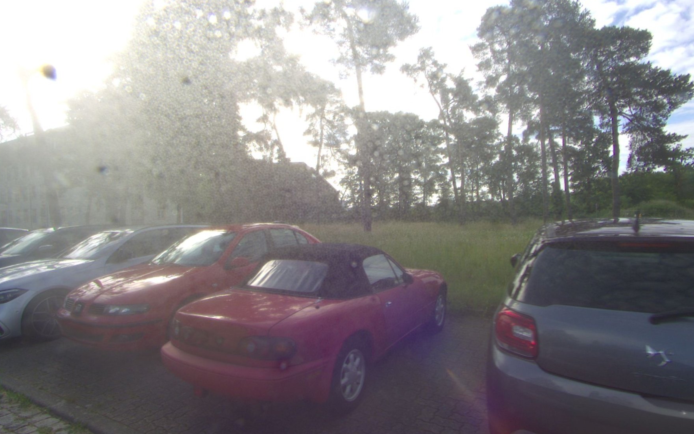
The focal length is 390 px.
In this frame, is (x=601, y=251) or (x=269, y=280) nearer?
(x=601, y=251)

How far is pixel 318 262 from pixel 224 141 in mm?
11233

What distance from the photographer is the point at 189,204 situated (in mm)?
27076

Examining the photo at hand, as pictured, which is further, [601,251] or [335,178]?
[335,178]

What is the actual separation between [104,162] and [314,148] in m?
50.1

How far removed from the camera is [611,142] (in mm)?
36780

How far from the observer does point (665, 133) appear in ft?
122

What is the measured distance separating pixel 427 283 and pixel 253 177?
43.5 feet

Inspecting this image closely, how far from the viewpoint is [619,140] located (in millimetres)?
38060

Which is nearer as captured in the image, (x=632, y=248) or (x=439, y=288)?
(x=632, y=248)

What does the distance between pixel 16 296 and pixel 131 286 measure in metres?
1.89

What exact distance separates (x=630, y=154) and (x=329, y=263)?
45.4 metres

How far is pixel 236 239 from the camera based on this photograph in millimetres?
5359

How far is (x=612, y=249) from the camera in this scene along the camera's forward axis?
7.23ft

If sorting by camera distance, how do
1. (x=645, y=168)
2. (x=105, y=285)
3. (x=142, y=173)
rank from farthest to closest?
(x=645, y=168)
(x=142, y=173)
(x=105, y=285)

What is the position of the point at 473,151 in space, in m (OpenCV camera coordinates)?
(17.66, -8.76, 54.69)

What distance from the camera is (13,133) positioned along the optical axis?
22680mm

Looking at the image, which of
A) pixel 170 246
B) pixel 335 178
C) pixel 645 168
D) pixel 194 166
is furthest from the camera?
pixel 335 178

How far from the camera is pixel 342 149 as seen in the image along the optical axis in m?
56.1

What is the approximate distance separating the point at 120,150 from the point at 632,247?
13.4m

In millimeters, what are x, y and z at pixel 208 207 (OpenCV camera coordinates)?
(-10868, -713, 30061)

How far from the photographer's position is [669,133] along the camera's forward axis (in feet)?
118

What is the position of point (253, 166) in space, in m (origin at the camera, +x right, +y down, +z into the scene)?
(-4.00, -2.06, 16.43)
